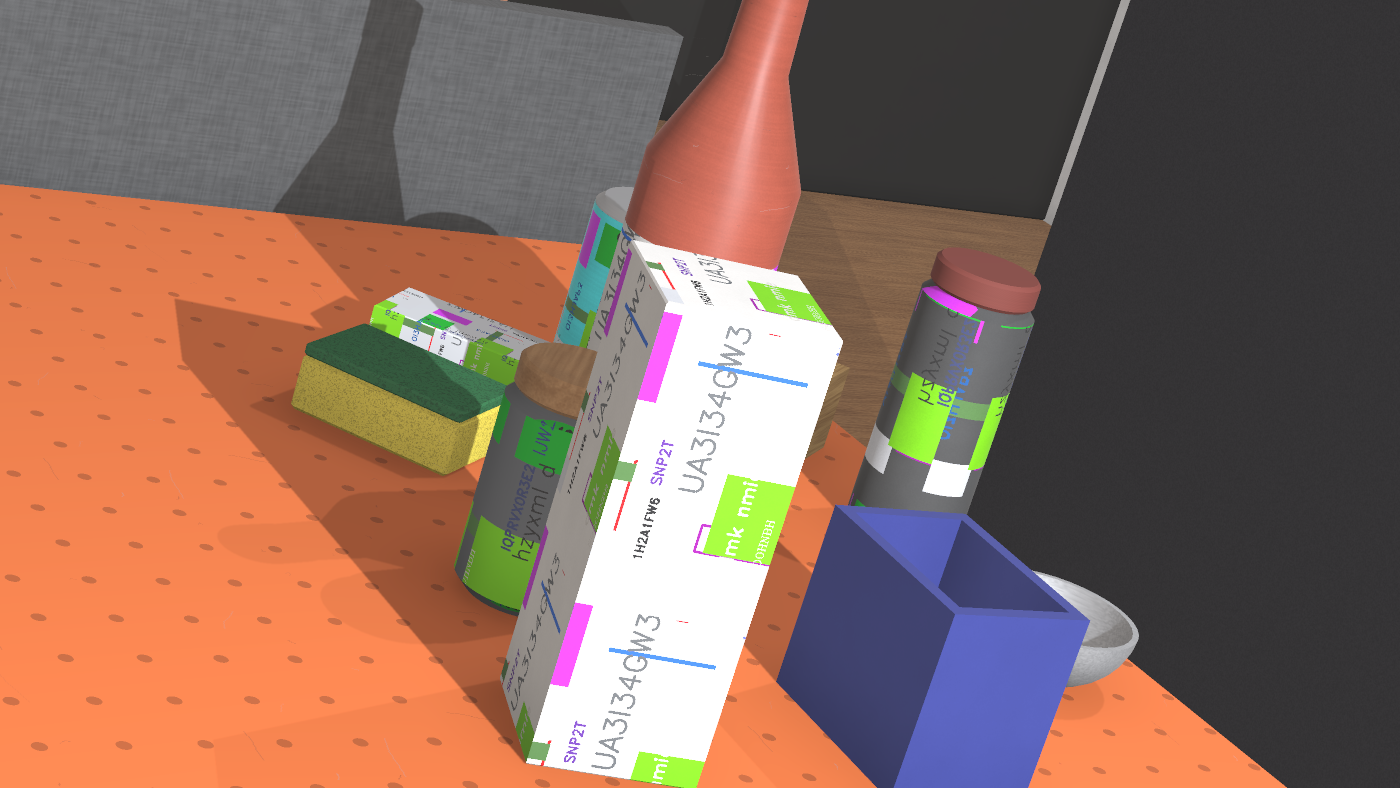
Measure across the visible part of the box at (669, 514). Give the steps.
True size ≈ 21.2 cm
Edge pixels: (592, 773), (744, 264)
Apparent size = sqrt((744 - 592)^2 + (773 - 264)^2) = 531 px
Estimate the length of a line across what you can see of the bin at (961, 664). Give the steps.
True size ≈ 12.3 cm
Edge pixels: (800, 610), (1060, 697)
Apparent size = sqrt((1060 - 800)^2 + (697 - 610)^2) = 274 px
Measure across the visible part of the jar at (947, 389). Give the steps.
True size ≈ 5.9 cm
Edge pixels: (893, 371), (1003, 408)
Apparent size = sqrt((1003 - 893)^2 + (408 - 371)^2) = 116 px
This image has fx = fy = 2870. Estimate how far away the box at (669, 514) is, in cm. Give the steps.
Depth = focal length * true size / apparent size = 2870 * 21.2 / 531 = 114.6 cm
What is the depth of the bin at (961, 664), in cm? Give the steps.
Depth = focal length * true size / apparent size = 2870 * 12.3 / 274 = 128.8 cm
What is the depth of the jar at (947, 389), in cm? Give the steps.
Depth = focal length * true size / apparent size = 2870 * 5.9 / 116 = 146.0 cm
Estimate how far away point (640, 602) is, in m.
1.123
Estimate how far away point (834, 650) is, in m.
1.249
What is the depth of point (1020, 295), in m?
1.442
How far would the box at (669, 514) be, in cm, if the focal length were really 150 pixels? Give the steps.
Depth = focal length * true size / apparent size = 150 * 21.2 / 531 = 6.0 cm
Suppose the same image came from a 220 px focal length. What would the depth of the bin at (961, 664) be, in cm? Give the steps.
Depth = focal length * true size / apparent size = 220 * 12.3 / 274 = 9.9 cm
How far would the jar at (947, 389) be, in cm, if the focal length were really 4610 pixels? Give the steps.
Depth = focal length * true size / apparent size = 4610 * 5.9 / 116 = 234.5 cm
